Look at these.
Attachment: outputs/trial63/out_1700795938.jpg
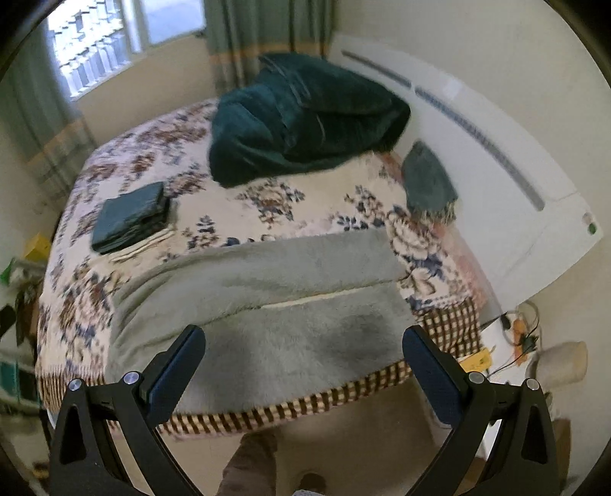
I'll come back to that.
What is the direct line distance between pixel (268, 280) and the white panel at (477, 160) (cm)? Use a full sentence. A string stretched from pixel (268, 280) to the white panel at (477, 160) would measure 77.7 centimetres.
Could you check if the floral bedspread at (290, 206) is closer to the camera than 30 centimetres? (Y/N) N
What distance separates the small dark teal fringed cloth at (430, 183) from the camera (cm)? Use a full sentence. Measured from the camera, the small dark teal fringed cloth at (430, 183) is 73.8 centimetres away.
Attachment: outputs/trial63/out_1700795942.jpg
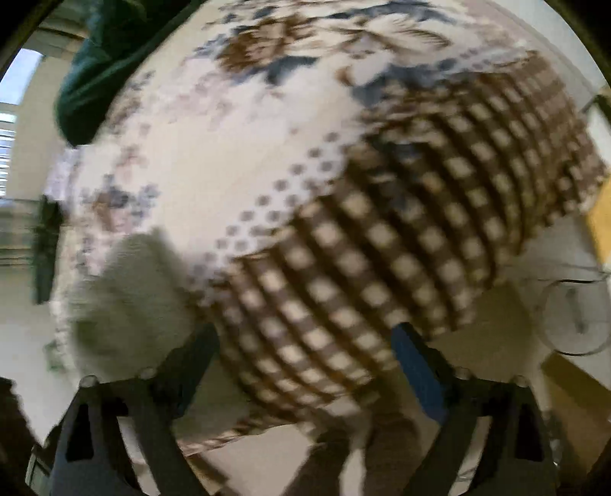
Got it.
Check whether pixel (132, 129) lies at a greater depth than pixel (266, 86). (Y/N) Y
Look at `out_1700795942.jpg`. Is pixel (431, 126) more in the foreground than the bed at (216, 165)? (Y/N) Y
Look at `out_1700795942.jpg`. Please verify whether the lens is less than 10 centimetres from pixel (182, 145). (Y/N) N
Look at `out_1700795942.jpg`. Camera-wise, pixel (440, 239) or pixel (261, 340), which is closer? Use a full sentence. Out of pixel (440, 239) and pixel (261, 340), closest to the camera is pixel (440, 239).
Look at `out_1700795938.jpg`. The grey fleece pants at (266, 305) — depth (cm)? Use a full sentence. Relative to the camera, the grey fleece pants at (266, 305) sit at a depth of 56.3 centimetres.
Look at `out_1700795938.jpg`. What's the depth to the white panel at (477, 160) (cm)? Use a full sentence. The picture puts the white panel at (477, 160) at a depth of 57.3 centimetres.
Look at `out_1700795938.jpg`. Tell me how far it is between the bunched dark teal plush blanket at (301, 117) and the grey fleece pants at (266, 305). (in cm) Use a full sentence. The vector from the bunched dark teal plush blanket at (301, 117) to the grey fleece pants at (266, 305) has a length of 56.6 centimetres.
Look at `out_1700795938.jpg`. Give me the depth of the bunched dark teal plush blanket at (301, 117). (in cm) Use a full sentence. The distance between the lens and the bunched dark teal plush blanket at (301, 117) is 63.6 centimetres.
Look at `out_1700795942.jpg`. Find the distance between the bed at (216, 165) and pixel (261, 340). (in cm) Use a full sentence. The bed at (216, 165) and pixel (261, 340) are 17.5 centimetres apart.
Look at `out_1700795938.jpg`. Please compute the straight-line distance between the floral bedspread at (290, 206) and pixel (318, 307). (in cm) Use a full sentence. The floral bedspread at (290, 206) and pixel (318, 307) are 33.6 centimetres apart.
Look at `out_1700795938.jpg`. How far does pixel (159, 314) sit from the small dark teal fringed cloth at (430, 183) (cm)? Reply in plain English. Straight-line distance, the small dark teal fringed cloth at (430, 183) to pixel (159, 314): 95.8 centimetres.
